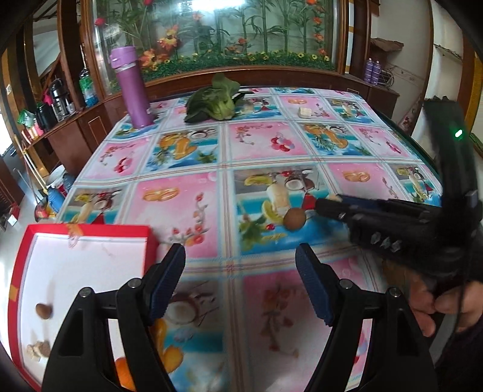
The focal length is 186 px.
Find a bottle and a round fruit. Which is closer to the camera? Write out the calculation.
Bottle: pixel (131, 87), depth ≈ 31.9 cm
Round fruit: pixel (294, 219), depth ≈ 17.9 cm
Comparison: 17.9 < 31.9
Closer to the camera: round fruit
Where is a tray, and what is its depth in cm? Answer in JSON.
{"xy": [91, 238], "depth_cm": 17.4}
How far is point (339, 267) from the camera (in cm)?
15.8
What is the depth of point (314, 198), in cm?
22.0
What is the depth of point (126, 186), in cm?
25.2
